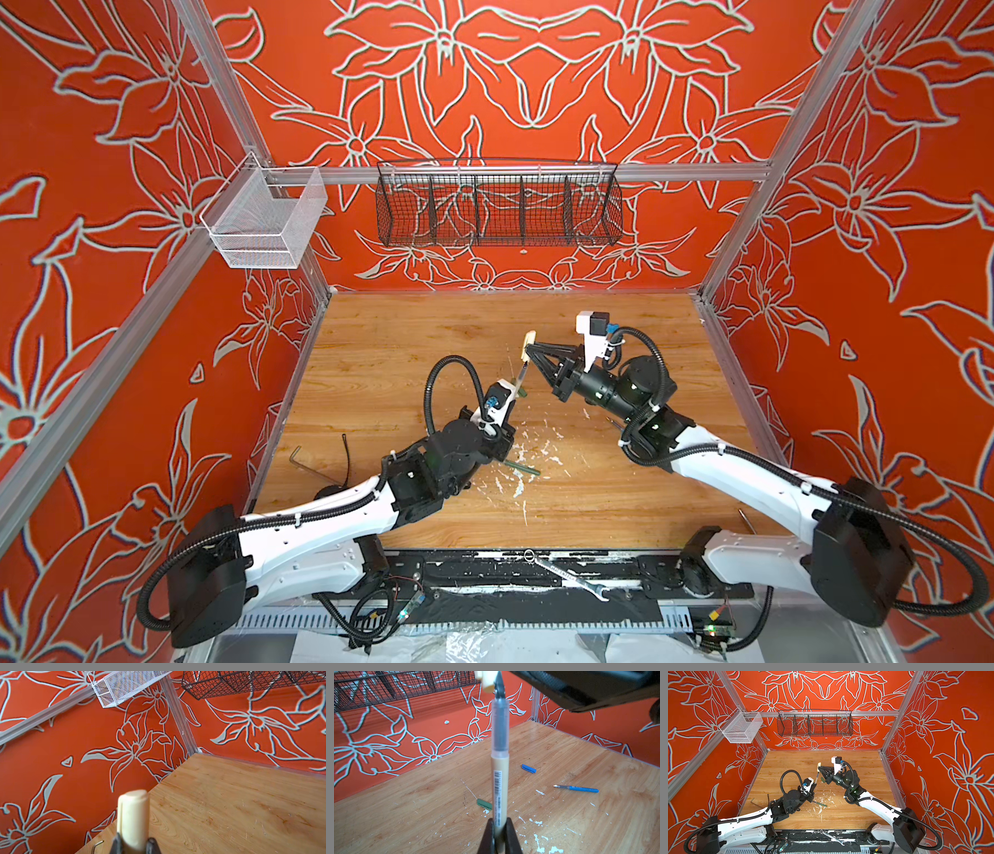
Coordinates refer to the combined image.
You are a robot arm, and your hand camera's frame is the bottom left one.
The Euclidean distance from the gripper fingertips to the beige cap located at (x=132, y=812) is 0.023 meters.
